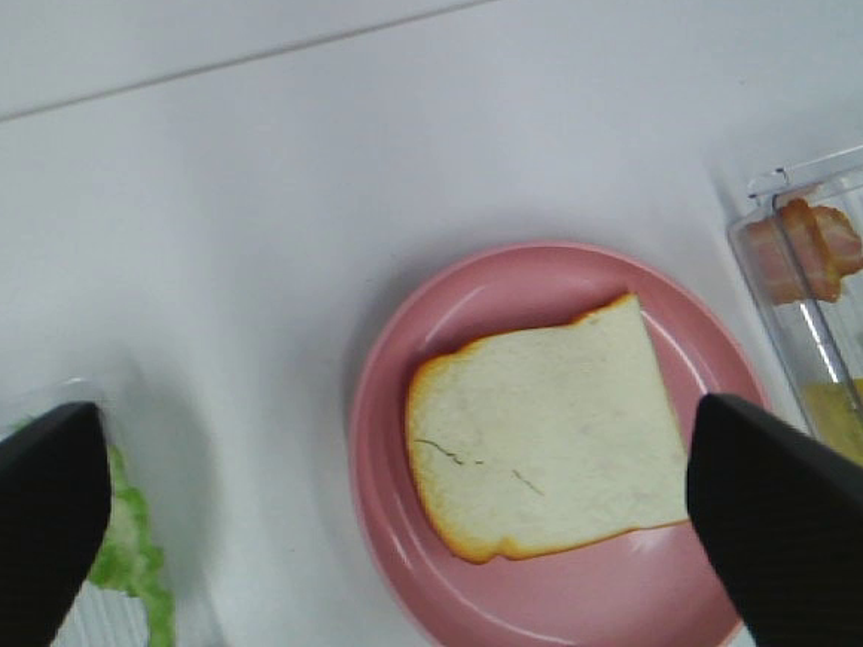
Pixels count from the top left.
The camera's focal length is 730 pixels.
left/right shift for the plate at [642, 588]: Right 120 mm.
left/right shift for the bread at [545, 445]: Right 71 mm.
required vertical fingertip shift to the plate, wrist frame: Down 205 mm.
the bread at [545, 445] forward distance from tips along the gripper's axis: 187 mm.
